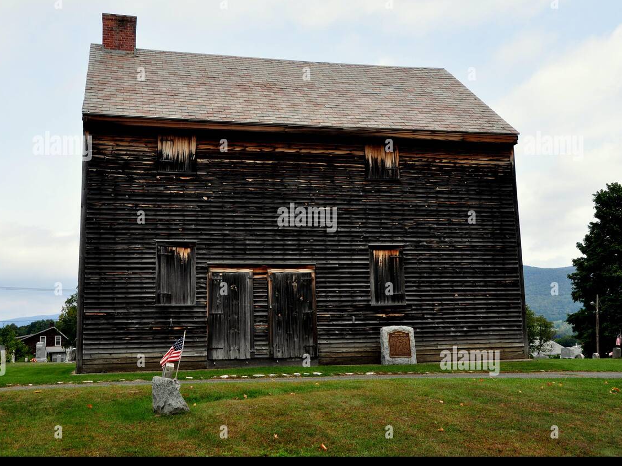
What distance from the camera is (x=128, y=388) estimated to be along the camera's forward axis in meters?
11.9

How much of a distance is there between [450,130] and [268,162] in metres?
6.77

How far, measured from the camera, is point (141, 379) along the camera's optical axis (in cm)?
1414

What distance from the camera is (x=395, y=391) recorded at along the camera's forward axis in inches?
449

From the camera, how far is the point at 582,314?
4182 cm

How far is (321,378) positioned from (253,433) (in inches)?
207

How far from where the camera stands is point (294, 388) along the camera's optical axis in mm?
11967

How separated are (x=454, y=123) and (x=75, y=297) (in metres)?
70.1

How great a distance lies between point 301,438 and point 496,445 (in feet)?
10.4

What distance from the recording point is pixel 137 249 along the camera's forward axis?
1701 cm

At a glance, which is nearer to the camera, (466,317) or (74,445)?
(74,445)

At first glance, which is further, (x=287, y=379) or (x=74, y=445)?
(x=287, y=379)

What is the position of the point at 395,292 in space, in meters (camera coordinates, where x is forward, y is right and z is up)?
(18.55, 2.96, -2.08)

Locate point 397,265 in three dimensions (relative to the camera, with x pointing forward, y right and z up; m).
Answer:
(18.71, 3.04, -1.14)

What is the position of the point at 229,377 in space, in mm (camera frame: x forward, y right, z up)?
(14523, -2241, -3973)

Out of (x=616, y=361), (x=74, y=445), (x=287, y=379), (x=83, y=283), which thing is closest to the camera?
(x=74, y=445)

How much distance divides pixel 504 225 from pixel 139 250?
42.8 feet

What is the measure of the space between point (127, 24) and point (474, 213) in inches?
630

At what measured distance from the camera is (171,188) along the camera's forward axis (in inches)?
689

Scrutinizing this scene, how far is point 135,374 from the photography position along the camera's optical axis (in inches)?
601

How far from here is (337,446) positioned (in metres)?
8.29

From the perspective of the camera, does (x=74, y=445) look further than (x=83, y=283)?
No

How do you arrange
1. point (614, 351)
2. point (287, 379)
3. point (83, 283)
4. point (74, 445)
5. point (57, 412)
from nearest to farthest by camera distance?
point (74, 445)
point (57, 412)
point (287, 379)
point (83, 283)
point (614, 351)
